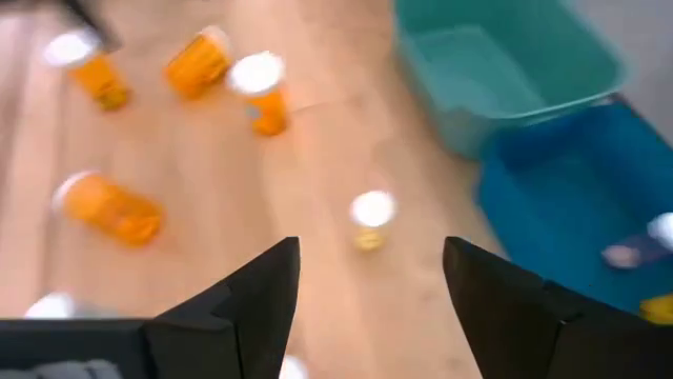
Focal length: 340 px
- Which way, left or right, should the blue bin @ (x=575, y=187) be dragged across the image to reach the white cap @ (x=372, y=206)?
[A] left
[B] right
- [A] left
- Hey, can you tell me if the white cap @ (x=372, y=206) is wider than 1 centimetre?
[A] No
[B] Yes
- [B] Yes
